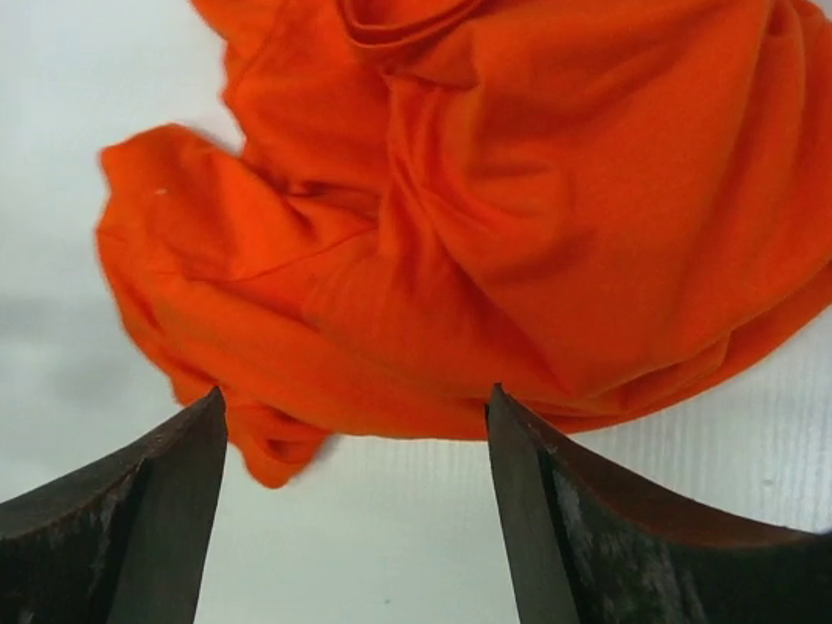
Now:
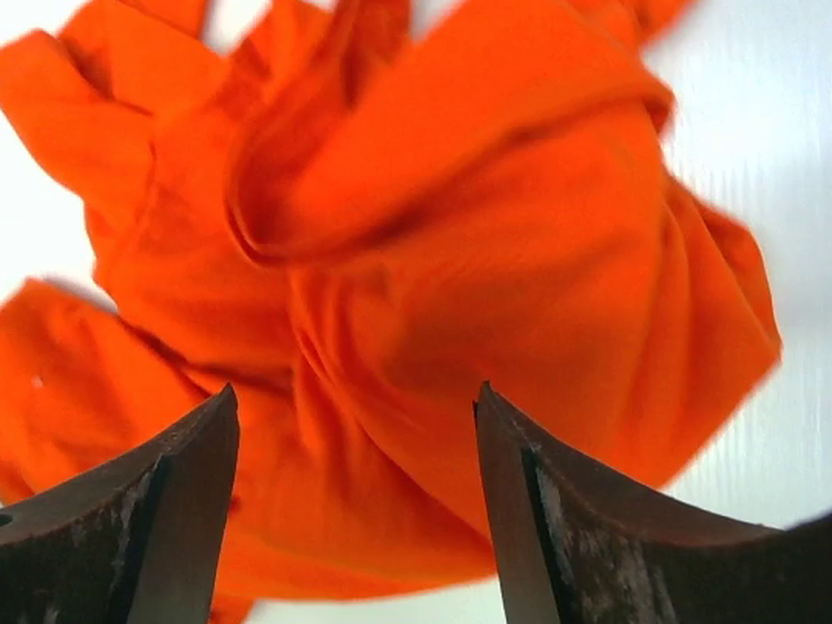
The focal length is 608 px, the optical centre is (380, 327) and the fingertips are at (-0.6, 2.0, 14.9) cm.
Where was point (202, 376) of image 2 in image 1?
[302, 201]
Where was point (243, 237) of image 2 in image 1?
[347, 19]
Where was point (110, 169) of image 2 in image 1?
[247, 3]
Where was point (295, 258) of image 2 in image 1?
[394, 42]
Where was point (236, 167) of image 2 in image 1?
out of view
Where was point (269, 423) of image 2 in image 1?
[353, 237]
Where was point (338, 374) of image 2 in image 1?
[422, 182]
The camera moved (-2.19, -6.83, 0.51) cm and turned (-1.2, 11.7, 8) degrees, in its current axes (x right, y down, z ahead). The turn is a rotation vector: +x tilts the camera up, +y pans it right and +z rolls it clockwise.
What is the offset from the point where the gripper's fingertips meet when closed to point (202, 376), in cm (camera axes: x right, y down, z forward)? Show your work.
Match in image 1: (302, 201)
Lens distortion: small
Without the rotation = (302, 201) rotated by (1.2, -11.7, -8) degrees = (151, 202)
Parallax in y = 202 - 376 = -174 px
Pixels from centre = 202 - 327 = -125 px
Depth = (focal length * move down - pixels from centre * move ahead) / parallax = (608 * (-6.83) - (-125) * 0.51) / (-174) = (-4152.64 - (-63.75)) / (-174) = -4088.89 / (-174) = 23.5 cm
Right of the camera = (x - centre x) * depth / focal length = (202 - 380) * 23.5 / 608 = -6.9 cm
Down from the camera = (y - centre y) * depth / focal length = (376 - 327) * 23.5 / 608 = 1.9 cm
Offset = (right, down, depth) - fingertips = (-6.9, 1.9, 23.5) - (-0.6, 2.0, 14.9) = (-6.3, -0.1, 8.6) cm
Between the fingers? no
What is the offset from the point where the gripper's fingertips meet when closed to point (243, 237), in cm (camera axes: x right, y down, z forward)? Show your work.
Match in image 1: (347, 19)
Lens distortion: small
Without the rotation = (347, 19) rotated by (1.2, -11.7, -8) degrees = (172, 7)
Parallax in y = 7 - 237 = -230 px
Pixels from centre = 7 - 327 = -320 px
Depth = (focal length * move down - pixels from centre * move ahead) / parallax = (608 * (-6.83) - (-320) * 0.51) / (-230) = (-4152.64 - (-163.2)) / (-230) = -3989.44 / (-230) = 17.3 cm
Right of the camera = (x - centre x) * depth / focal length = (243 - 380) * 17.3 / 608 = -3.9 cm
Down from the camera = (y - centre y) * depth / focal length = (237 - 327) * 17.3 / 608 = -2.6 cm
Offset = (right, down, depth) - fingertips = (-3.9, -2.6, 17.3) - (-0.6, 2.0, 14.9) = (-3.3, -4.6, 2.4) cm
Between the fingers? no
